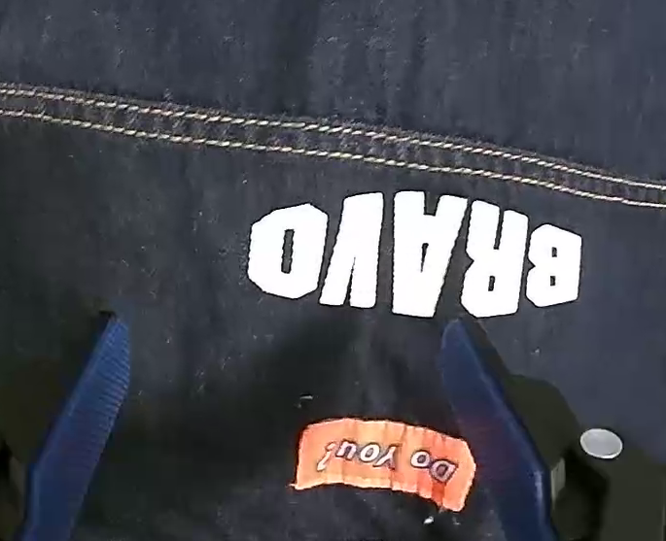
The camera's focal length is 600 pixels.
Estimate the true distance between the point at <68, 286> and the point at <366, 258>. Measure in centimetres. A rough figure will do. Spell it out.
Eight centimetres.
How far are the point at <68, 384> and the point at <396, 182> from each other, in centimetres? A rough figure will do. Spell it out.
Ten centimetres.
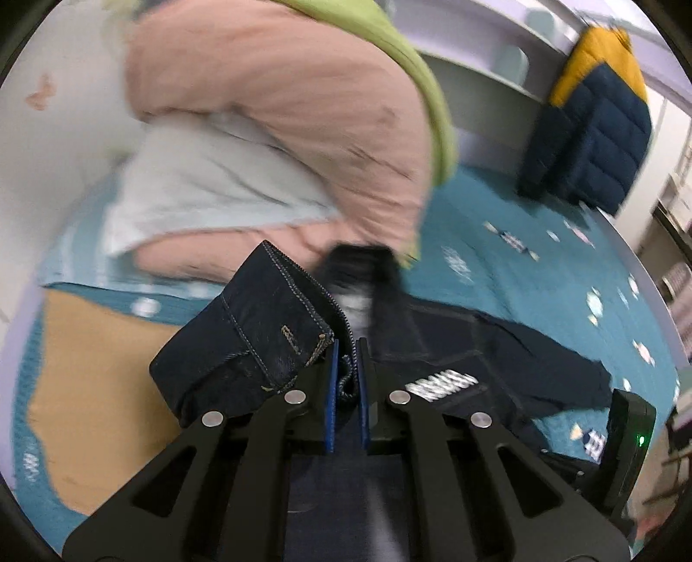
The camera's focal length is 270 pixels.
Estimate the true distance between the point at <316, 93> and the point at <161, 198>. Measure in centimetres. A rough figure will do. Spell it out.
Twenty-three centimetres.
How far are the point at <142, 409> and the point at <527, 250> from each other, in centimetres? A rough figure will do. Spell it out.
Eighty-two centimetres.
